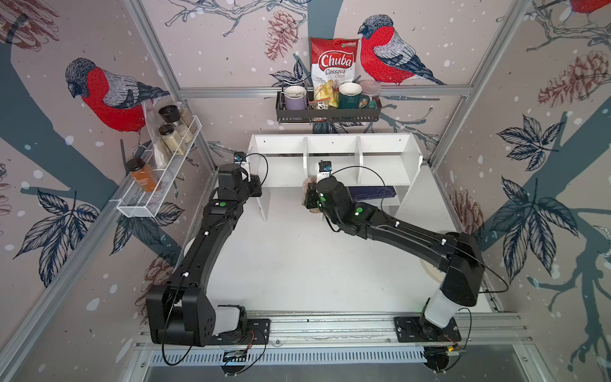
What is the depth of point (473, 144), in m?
0.973
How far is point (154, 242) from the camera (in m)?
0.823
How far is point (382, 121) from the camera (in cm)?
111.2
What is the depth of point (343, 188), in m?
0.576
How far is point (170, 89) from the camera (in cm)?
91.4
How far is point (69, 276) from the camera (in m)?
0.506
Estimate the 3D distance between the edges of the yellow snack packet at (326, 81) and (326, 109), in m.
0.095
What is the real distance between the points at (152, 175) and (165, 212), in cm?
24.9
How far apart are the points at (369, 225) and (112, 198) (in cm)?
70.0
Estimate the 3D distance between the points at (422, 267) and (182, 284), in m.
0.810
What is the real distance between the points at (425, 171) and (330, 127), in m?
0.556
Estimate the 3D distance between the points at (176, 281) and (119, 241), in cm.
40.9
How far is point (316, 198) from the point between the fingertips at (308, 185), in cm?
11.2
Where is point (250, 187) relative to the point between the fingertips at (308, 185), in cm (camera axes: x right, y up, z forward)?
-17.9, -0.7, -6.8
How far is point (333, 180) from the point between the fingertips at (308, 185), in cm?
20.8
